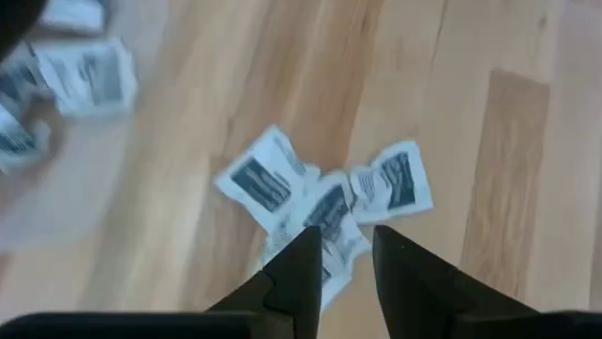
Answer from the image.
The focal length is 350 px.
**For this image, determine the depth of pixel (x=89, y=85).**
Roughly 22.3 cm from the viewpoint.

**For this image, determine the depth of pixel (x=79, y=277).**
Roughly 20.7 cm from the viewpoint.

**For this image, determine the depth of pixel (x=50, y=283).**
Roughly 20.5 cm from the viewpoint.

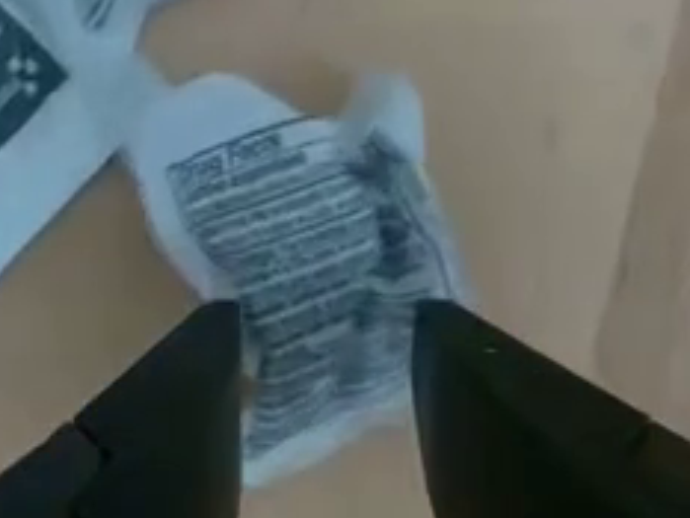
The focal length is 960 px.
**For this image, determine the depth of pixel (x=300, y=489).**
Roughly 12.9 cm from the viewpoint.

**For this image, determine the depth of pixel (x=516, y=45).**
Roughly 13.0 cm from the viewpoint.

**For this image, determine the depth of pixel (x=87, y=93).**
Roughly 10.8 cm from the viewpoint.

